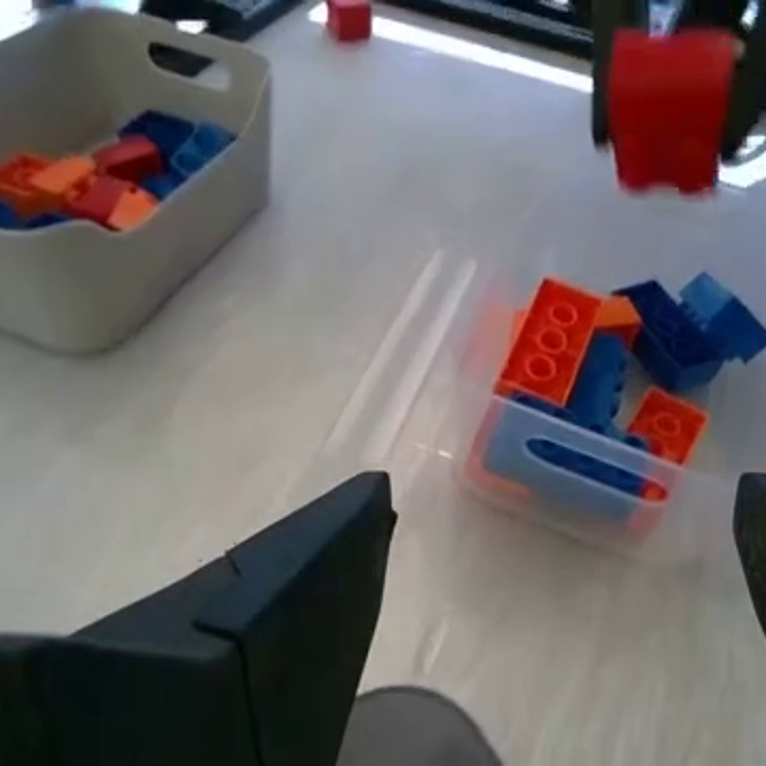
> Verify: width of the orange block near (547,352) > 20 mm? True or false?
True
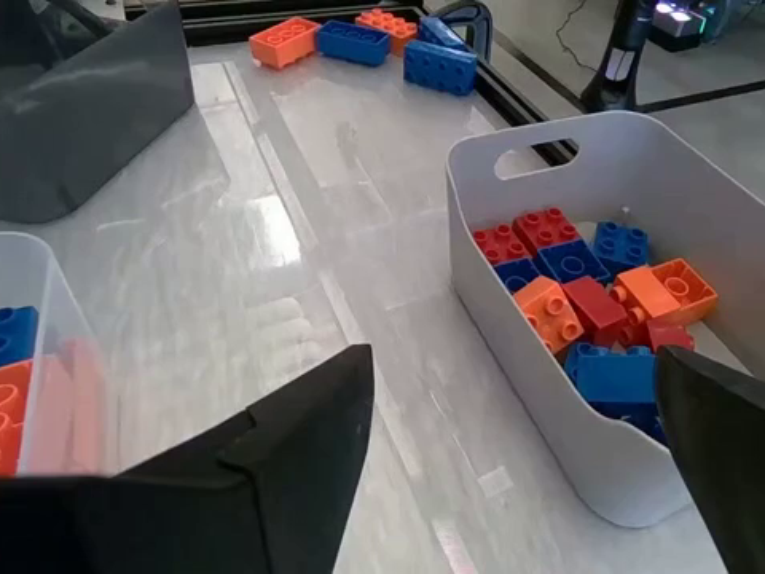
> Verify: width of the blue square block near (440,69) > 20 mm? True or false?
True
